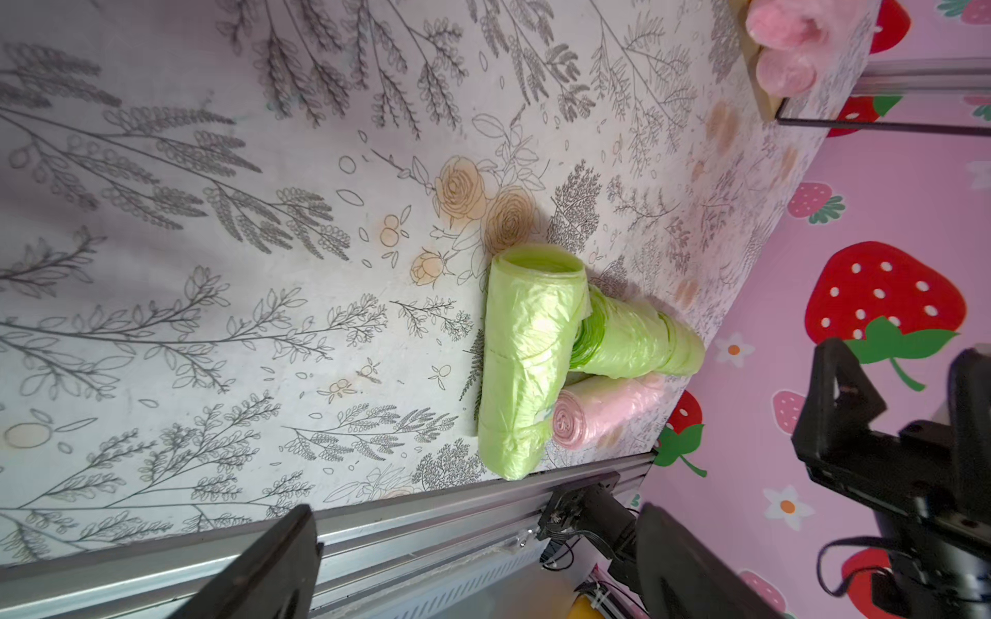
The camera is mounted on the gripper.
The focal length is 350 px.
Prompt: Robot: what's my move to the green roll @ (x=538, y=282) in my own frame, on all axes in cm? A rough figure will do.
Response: The move is 3 cm to the right, 3 cm up and 10 cm forward.

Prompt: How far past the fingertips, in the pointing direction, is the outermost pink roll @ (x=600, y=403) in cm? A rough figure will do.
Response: That'd be 18 cm.

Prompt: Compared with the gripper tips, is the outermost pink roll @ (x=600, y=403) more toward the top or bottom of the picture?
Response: The outermost pink roll @ (x=600, y=403) is nearer the top of the picture than the gripper tips.

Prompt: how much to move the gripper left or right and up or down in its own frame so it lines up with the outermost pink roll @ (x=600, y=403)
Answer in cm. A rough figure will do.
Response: The alignment correction needed for the outermost pink roll @ (x=600, y=403) in the tool frame is 10 cm to the right and 11 cm down.

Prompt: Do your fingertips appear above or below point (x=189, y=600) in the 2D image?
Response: The fingertips appear above point (x=189, y=600) in the 2D image.

